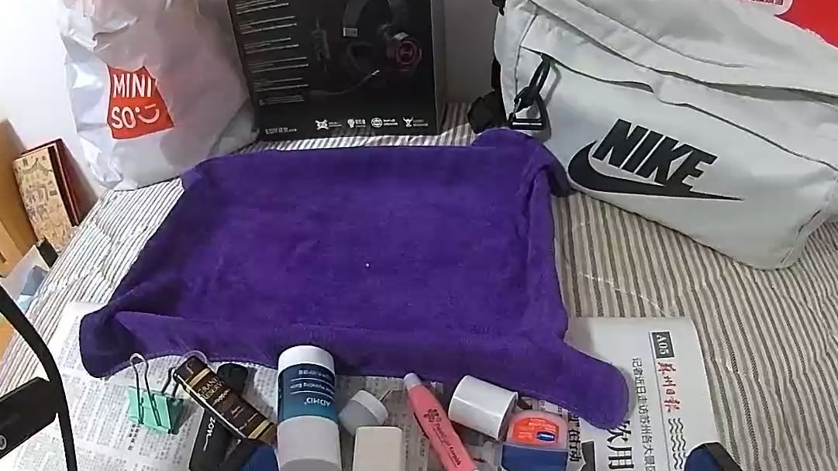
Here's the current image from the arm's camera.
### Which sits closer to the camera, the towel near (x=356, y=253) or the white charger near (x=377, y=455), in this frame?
the white charger

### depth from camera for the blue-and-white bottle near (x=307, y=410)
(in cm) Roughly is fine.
24 cm

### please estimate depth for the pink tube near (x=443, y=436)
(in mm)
256 mm

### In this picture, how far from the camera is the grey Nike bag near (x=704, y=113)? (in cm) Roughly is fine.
30 cm

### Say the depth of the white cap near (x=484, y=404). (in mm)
253 mm

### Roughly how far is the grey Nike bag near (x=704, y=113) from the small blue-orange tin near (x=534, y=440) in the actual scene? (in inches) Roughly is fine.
10 in

